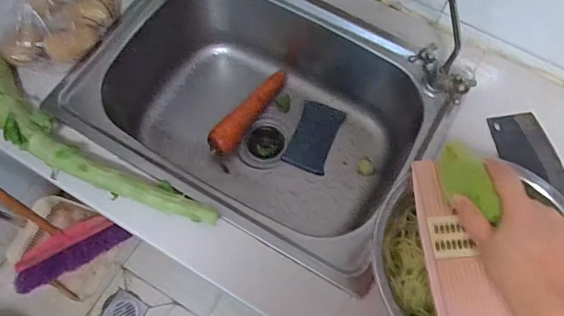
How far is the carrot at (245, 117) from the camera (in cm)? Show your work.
Edge pixels: (281, 71), (212, 151)
Actual span ≈ 21.1 cm
Span in pixels = √((281 − 212)² + (151 − 71)²) = 106 px
Focal length ≈ 460 px
Distance = focal length × actual span ÷ span in pixels = 460 × 21.1 ÷ 106 = 91.6 cm
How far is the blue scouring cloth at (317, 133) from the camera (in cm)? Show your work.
Edge pixels: (326, 105), (301, 169)
Actual span ≈ 13.8 cm
Span in pixels = √((326 − 301)² + (169 − 105)²) = 69 px
Distance = focal length × actual span ÷ span in pixels = 460 × 13.8 ÷ 69 = 92.0 cm
